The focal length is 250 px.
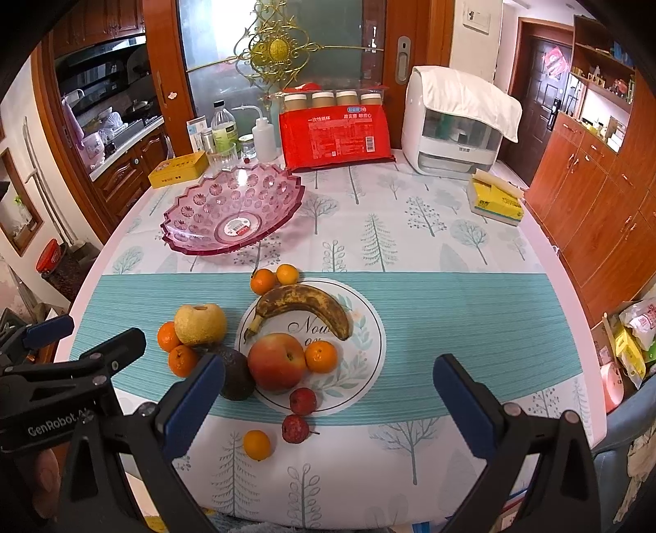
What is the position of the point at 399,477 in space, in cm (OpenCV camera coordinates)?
(8.2, 22.6, 21.7)

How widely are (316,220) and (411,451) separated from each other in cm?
41.7

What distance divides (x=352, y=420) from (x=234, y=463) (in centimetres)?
15.5

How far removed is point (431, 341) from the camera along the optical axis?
32.4 cm

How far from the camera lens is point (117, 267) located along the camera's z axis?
0.415 meters

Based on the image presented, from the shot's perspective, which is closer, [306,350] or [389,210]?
[306,350]

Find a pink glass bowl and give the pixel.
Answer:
(232, 213)

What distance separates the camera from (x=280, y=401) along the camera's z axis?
27.9cm

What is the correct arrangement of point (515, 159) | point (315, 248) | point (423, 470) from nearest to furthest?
point (423, 470) → point (315, 248) → point (515, 159)

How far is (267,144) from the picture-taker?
606mm

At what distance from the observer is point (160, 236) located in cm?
46.4

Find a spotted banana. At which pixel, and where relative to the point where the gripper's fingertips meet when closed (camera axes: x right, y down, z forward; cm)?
[304, 304], offset (-3.5, -0.7, 20.8)

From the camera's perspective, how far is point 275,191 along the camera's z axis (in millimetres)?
480

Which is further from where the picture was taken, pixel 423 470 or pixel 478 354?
pixel 478 354

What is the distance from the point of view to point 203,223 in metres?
0.457

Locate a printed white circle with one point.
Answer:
[361,349]

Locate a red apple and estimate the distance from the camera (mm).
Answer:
(277, 361), 253 mm

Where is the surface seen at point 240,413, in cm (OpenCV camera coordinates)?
(-10.9, 16.2, 26.7)

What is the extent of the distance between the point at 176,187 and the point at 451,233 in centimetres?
72.5

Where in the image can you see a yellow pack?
[496,199]

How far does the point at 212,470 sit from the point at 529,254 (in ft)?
2.265

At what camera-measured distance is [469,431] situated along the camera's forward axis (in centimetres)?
7.2
